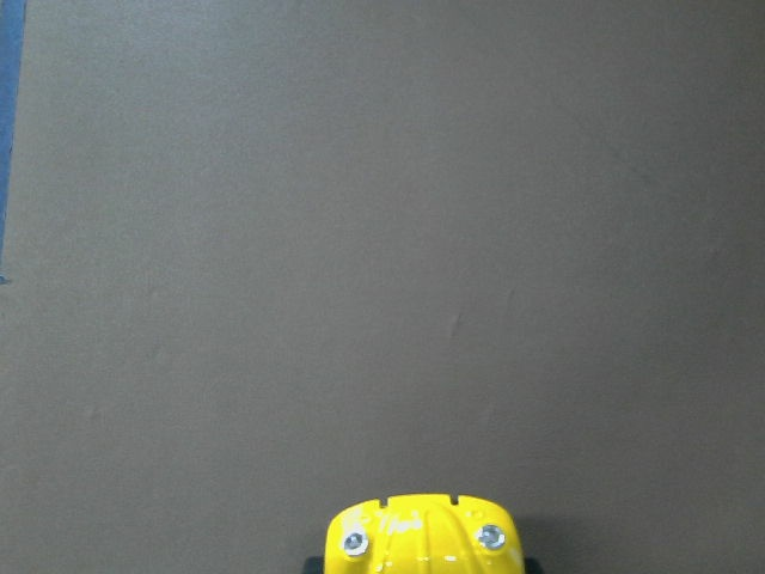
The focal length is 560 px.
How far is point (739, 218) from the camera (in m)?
0.19
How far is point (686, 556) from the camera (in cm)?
17.2
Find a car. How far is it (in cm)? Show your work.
Position in the image: (404, 532)
Edge pixels: (326, 533), (516, 533)
Apparent span = 516 - 326 = 190 px
True span: about 4.6 cm
Distance = focal length * true span / apparent span = 560 * 4.6 / 190 = 13.6 cm
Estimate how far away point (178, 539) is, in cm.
17.8
